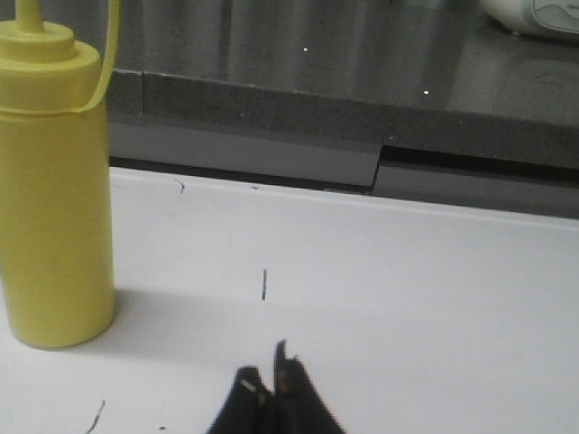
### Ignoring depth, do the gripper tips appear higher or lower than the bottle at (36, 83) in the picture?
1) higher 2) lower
2

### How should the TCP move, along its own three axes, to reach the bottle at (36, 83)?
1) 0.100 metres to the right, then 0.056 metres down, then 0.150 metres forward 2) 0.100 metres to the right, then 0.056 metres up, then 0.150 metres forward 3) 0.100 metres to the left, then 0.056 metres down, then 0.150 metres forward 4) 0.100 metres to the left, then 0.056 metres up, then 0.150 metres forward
4

